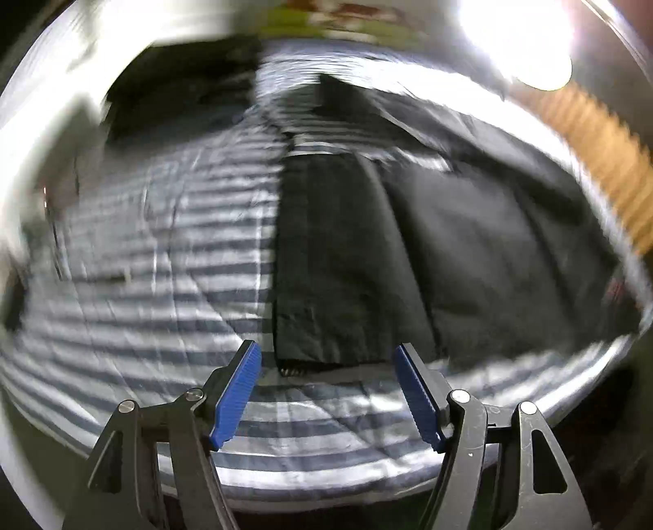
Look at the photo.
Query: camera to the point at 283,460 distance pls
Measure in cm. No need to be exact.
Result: roughly 12 cm
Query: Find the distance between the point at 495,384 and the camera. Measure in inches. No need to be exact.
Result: roughly 6 in
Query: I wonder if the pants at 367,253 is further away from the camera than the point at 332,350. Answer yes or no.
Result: yes
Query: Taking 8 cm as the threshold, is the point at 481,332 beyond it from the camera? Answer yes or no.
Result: yes
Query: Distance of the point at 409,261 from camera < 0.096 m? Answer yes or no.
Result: no
